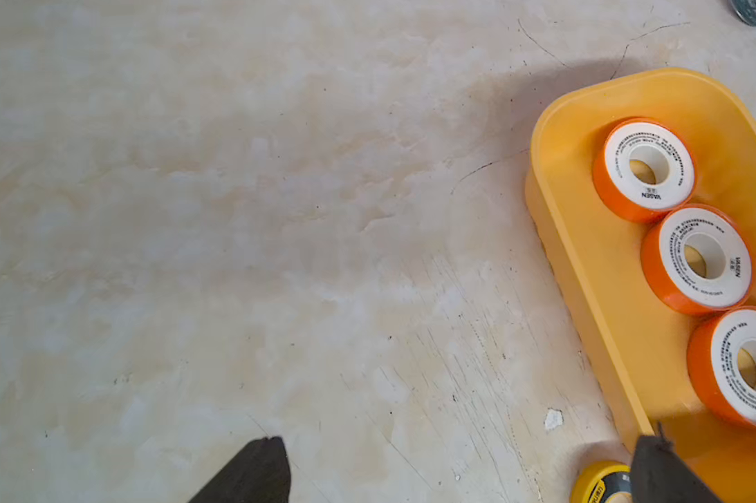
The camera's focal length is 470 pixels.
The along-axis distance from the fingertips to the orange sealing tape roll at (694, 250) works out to 0.227 m.
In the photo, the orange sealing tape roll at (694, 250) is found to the right of the gripper.
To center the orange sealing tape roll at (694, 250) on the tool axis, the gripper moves 0.181 m to the right and 0.093 m down.
